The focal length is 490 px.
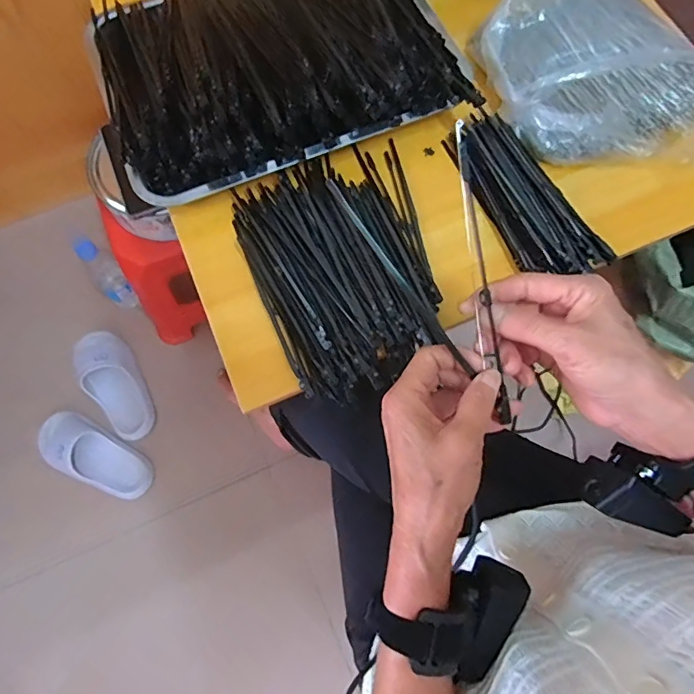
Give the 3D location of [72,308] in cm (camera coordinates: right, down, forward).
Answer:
(-68.3, -9.6, 116.5)

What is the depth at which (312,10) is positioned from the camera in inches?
17.83

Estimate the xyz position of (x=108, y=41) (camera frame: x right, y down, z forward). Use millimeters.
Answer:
(-240, -308, 460)

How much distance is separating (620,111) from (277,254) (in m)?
0.373

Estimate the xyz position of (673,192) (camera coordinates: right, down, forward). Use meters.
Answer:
(0.319, -0.153, 0.491)

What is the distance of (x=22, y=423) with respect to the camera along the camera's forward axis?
103.6 cm

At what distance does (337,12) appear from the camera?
1.461 ft

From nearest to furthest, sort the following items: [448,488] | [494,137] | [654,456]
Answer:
[448,488], [654,456], [494,137]

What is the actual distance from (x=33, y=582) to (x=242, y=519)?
443mm

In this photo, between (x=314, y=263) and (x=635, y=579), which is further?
(x=314, y=263)

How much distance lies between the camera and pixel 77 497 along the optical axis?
1020 mm

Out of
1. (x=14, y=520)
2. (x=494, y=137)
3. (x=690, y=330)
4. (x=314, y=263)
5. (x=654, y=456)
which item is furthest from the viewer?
(x=14, y=520)

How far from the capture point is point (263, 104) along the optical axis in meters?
0.423

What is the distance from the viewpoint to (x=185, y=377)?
0.925 meters

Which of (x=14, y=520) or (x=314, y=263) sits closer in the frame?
(x=314, y=263)

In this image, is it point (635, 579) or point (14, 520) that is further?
point (14, 520)

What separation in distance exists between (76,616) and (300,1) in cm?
107.7

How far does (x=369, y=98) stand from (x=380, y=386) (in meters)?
0.252

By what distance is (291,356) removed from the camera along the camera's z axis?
419 mm

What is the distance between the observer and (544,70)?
1.557 ft

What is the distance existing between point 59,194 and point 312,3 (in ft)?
2.722

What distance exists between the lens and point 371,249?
1.449 feet

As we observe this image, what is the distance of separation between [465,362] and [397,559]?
125mm
